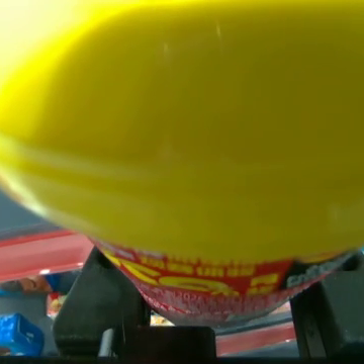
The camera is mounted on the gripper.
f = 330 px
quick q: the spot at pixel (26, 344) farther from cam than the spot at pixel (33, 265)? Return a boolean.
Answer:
true
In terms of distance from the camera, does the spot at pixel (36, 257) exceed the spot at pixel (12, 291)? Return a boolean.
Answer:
false
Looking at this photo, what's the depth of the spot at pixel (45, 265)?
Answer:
It's roughly 300mm from the lens.
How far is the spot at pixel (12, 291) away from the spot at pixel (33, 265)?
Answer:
My estimate is 438mm.
